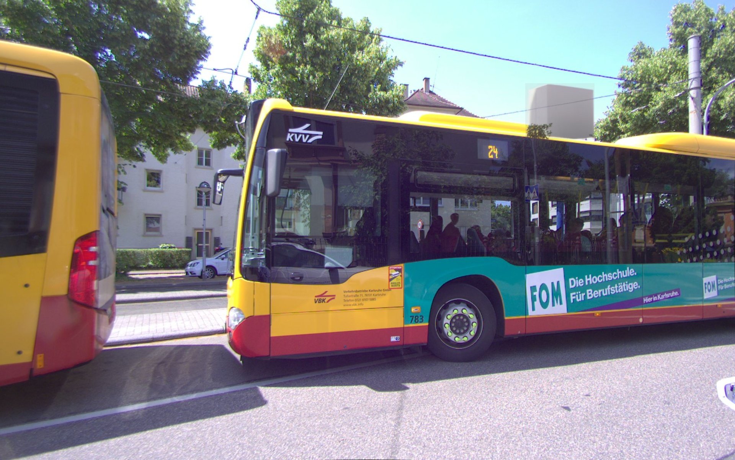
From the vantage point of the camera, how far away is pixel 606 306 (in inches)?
209

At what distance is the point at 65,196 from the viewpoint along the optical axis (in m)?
3.17

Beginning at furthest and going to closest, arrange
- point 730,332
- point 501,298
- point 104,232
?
1. point 730,332
2. point 501,298
3. point 104,232

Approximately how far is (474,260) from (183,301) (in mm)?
7980

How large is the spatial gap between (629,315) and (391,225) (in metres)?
3.88

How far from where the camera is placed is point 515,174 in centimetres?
491

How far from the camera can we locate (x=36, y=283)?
3.06 meters

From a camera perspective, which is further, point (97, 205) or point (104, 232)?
point (104, 232)

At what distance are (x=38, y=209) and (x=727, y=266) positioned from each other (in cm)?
906

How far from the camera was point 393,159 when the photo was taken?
4222 mm

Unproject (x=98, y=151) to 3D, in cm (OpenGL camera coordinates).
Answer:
(-277, 79, -384)

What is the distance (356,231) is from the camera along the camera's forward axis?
178 inches

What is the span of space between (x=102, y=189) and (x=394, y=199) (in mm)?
3129

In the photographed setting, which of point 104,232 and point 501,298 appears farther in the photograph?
point 501,298

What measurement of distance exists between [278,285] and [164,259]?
2181 centimetres

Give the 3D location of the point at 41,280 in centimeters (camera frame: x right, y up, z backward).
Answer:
(-267, -37, -306)

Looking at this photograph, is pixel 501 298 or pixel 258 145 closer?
pixel 258 145

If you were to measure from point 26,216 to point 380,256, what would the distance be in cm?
313

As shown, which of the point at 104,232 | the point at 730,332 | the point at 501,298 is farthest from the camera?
the point at 730,332

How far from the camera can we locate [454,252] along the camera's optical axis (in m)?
4.53

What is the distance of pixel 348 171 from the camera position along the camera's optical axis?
422 centimetres

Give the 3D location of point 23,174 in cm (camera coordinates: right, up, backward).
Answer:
(-281, 45, -305)

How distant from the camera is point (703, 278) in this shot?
5955 mm
